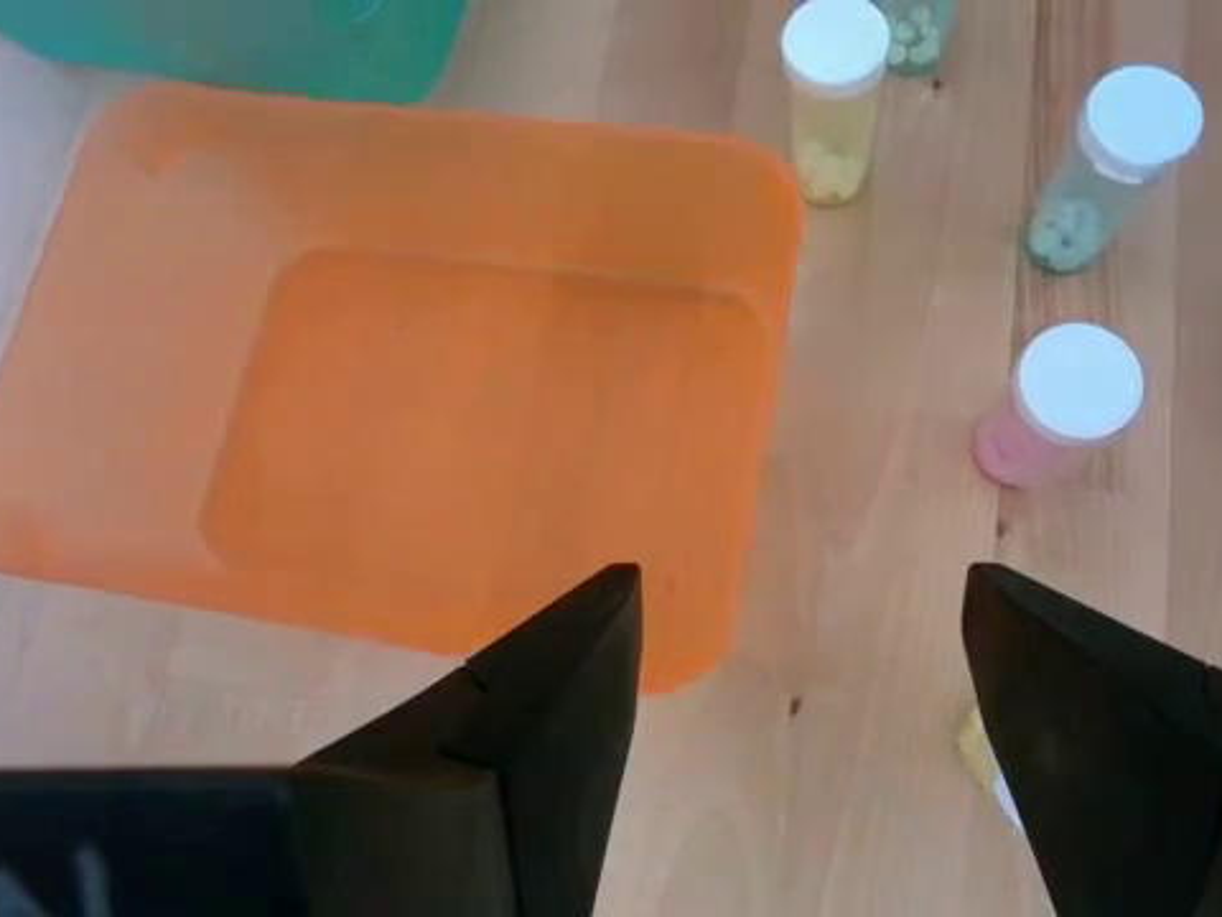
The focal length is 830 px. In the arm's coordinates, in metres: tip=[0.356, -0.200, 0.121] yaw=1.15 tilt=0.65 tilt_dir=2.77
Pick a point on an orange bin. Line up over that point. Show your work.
Orange bin: at (385, 393)
Where the gripper would land: (779, 668)
Gap right in the picture ≈ -0.122 m
Gap up in the picture ≈ 0.084 m
Picture right, in the arm's axes = (cos(yaw), sin(yaw)) = (cos(1.15), sin(1.15)) = (0.408, 0.913)
Picture up, in the arm's axes = (-sin(yaw), cos(yaw)) = (-0.913, 0.408)
Move = gap right × picture right + gap up × picture up = -0.122 × (0.408, 0.913) + 0.084 × (-0.913, 0.408) = (-0.126, -0.077) m
New position = tip + move = (0.356, -0.200) + (-0.126, -0.077) = (0.230, -0.277) m
Distance to move = √((-0.126)² + (-0.077)²) = 0.148 m
Lined up to begin with (within 0.02 m)? 0.148 ≥ 0.02, so no
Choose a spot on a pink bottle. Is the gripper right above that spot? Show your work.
Pink bottle: at (1075, 398)
Where the gripper would land: (779, 668)
Gap right in the picture ≈ 0.064 m
Gap up in the picture ≈ 0.051 m
Picture right, in the arm's axes = (cos(yaw), sin(yaw)) = (cos(1.15), sin(1.15)) = (0.408, 0.913)
Picture up, in the arm's axes = (-sin(yaw), cos(yaw)) = (-0.913, 0.408)
Move = gap right × picture right + gap up × picture up = 0.064 × (0.408, 0.913) + 0.051 × (-0.913, 0.408) = (-0.020, 0.079) m
New position = tip + move = (0.356, -0.200) + (-0.020, 0.079) = (0.336, -0.121) m
Distance to move = √((-0.020)² + 0.079²) = 0.081 m
Lined up (within 0.02 m)? 0.081 ≥ 0.02, so no
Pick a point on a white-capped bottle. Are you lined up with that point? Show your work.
White-capped bottle: at (1141, 105)
Where the gripper would land: (779, 668)
Gap right in the picture ≈ 0.086 m
Gap up in the picture ≈ 0.123 m
Picture right, in the arm's axes = (cos(yaw), sin(yaw)) = (cos(1.15), sin(1.15)) = (0.408, 0.913)
Picture up, in the arm's axes = (-sin(yaw), cos(yaw)) = (-0.913, 0.408)
Move = gap right × picture right + gap up × picture up = 0.086 × (0.408, 0.913) + 0.123 × (-0.913, 0.408) = (-0.077, 0.129) m
New position = tip + move = (0.356, -0.200) + (-0.077, 0.129) = (0.279, -0.071) m
Distance to move = √((-0.077)² + 0.129²) = 0.150 m
Lined up (within 0.02 m)? 0.150 ≥ 0.02, so no
